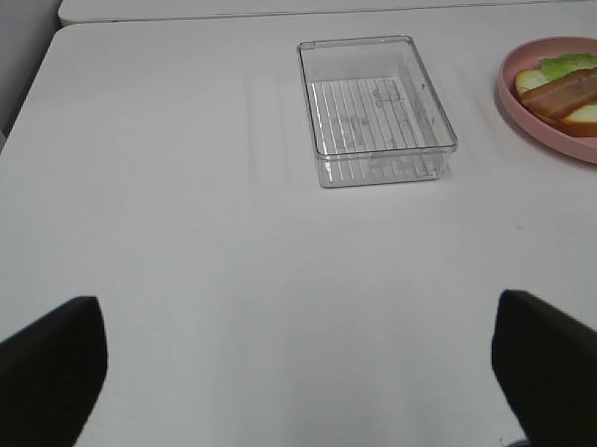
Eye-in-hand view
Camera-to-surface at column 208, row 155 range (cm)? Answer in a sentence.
The camera's distance to the surface at column 208, row 155 comes out to 50.8 cm.

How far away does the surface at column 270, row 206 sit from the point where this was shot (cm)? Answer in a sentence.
The z-distance from the camera to the surface at column 270, row 206 is 46.4 cm.

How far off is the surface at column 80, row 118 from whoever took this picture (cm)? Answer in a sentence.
The z-distance from the camera to the surface at column 80, row 118 is 54.5 cm.

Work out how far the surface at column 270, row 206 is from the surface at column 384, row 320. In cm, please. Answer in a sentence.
The surface at column 384, row 320 lies at a distance from the surface at column 270, row 206 of about 15.2 cm.

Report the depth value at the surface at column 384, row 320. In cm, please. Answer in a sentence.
The range from the camera to the surface at column 384, row 320 is 38.8 cm.

